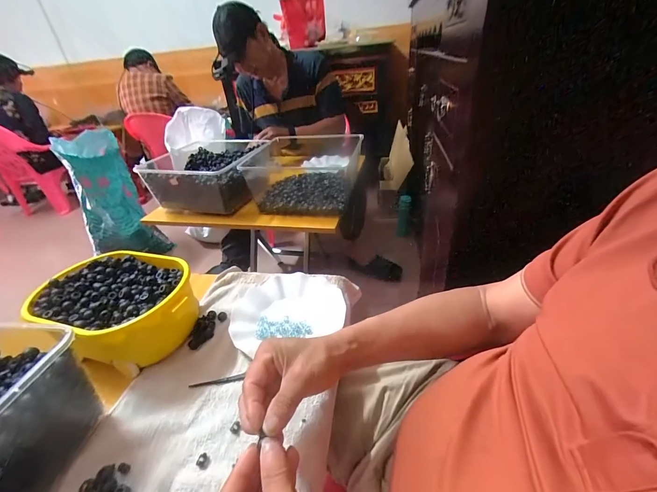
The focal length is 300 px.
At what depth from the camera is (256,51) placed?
1026mm

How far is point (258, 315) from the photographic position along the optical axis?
1.673 ft

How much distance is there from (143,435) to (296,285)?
29.6 cm

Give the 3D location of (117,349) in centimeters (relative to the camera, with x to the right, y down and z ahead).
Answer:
(-28.3, 13.9, 40.0)

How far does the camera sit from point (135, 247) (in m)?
1.466

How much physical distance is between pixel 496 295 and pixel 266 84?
1.178 m

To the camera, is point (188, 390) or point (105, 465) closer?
point (105, 465)

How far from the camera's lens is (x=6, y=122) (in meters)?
1.934

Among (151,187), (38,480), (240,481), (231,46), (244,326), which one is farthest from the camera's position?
(231,46)

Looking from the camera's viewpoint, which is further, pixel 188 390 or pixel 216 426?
pixel 188 390

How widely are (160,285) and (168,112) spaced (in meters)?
1.624

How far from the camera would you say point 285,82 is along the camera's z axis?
1.216m

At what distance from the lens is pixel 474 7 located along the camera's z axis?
0.561m

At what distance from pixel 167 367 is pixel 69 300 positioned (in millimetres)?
173

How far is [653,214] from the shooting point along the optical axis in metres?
0.216

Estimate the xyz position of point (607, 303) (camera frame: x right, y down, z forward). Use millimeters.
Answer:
(199, 41, 213)

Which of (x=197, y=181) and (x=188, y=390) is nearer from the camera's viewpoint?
(x=188, y=390)

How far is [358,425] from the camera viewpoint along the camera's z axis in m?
0.428

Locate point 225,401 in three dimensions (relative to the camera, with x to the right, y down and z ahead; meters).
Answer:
(-0.134, 0.204, 0.390)

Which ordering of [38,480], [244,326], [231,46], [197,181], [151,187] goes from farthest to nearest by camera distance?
[231,46] > [151,187] > [197,181] > [244,326] > [38,480]

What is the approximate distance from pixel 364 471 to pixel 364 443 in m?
0.057

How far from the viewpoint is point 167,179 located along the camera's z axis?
0.809 metres

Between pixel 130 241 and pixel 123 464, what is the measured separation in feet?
4.449
